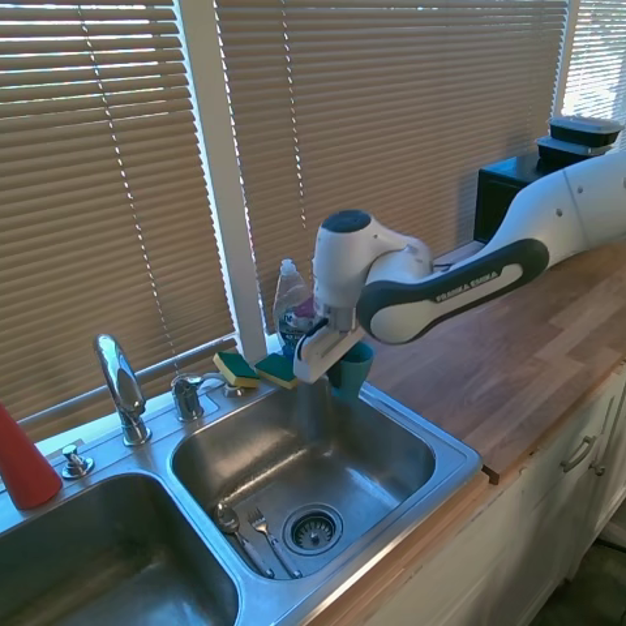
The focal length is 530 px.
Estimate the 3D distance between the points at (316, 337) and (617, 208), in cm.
45.6
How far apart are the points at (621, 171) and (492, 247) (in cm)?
17.4
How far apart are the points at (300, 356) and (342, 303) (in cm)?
10.5
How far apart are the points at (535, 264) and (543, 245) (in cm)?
2.5
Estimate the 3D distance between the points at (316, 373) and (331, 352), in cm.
4.3
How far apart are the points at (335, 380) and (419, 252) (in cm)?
30.6
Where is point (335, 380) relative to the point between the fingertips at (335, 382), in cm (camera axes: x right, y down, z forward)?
0.2, -0.8, -2.7
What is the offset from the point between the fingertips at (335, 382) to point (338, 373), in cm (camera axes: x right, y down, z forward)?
0.8, -2.1, -3.7
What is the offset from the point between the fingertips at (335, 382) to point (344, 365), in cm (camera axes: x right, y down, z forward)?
1.9, -3.4, -2.7
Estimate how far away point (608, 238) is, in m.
0.664
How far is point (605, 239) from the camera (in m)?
0.666
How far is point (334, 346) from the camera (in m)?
0.855
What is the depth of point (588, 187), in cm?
63.8
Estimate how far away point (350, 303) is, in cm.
79.6
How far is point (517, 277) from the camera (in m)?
0.666
